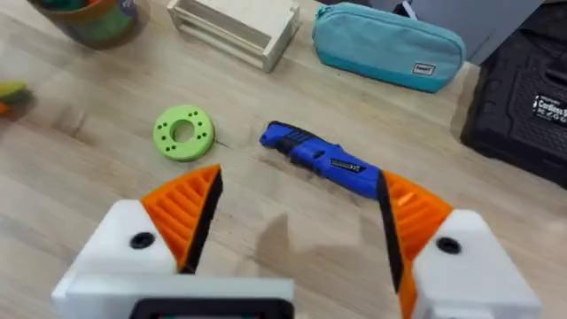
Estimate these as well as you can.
What's the length of the vector from point (474, 151) to point (291, 182)?
A: 604 mm
B: 297 mm
B
What's the depth to point (474, 151)?
A: 758 mm
B: 516 mm
B
Judging from the image, how far is point (245, 163) from point (34, 94)?
A: 198 mm
B: 363 mm
B
Camera distance of point (291, 182)?
A: 1142 mm
B: 325 mm
C: 751 mm
D: 494 mm
D
Next, the distance between point (55, 112) and point (146, 192).
A: 203 mm
B: 309 mm
C: 715 mm
D: 470 mm
A
